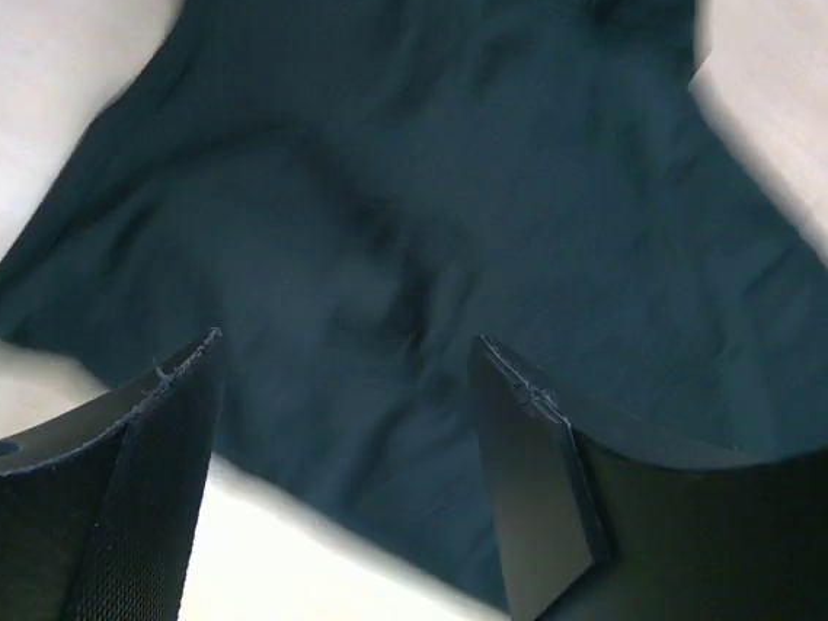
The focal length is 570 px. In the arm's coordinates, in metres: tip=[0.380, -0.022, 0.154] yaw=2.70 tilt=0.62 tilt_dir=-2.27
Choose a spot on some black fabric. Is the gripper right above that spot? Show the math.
Black fabric: at (402, 140)
Spot straight below the gripper: (302, 236)
Gap right in the picture ≈ 0.049 m
Gap up in the picture ≈ 0.046 m
Picture right, in the arm's axes = (cos(yaw), sin(yaw)) = (cos(2.70), sin(2.70)) = (-0.904, 0.427)
Picture up, in the arm's axes = (-sin(yaw), cos(yaw)) = (-0.427, -0.904)
Move = gap right * picture right + gap up * picture up = 0.049 * (-0.904, 0.427) + 0.046 * (-0.427, -0.904) = (-0.064, -0.021) m
Target = tip + move = (0.380, -0.022) + (-0.064, -0.021) = (0.316, -0.043) m
Length of the move = sqrt((-0.064)^2 + (-0.021)^2) = 0.067 m
Lined up (within 0.02 m)? 0.067 >= 0.02, so no
